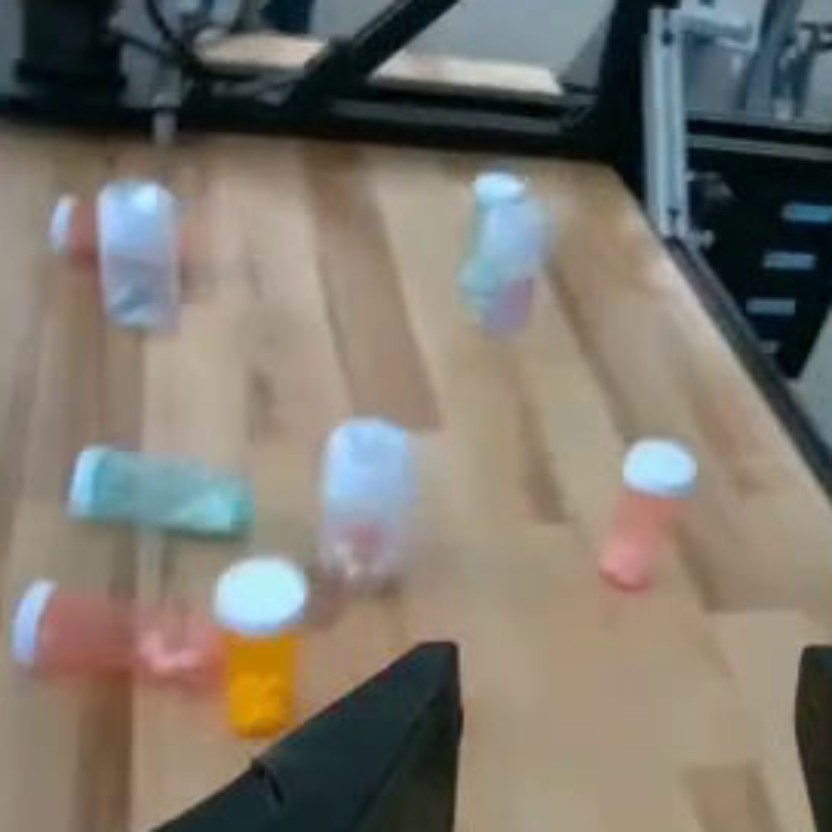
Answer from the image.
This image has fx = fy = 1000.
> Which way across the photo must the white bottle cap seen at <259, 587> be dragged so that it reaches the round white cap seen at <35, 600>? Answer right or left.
Left.
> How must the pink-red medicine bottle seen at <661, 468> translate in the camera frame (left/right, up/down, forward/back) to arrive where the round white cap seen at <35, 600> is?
Left: 8.3 inches, down: 1.8 inches, back: 1.9 inches.
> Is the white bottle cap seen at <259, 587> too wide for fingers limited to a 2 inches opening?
No.
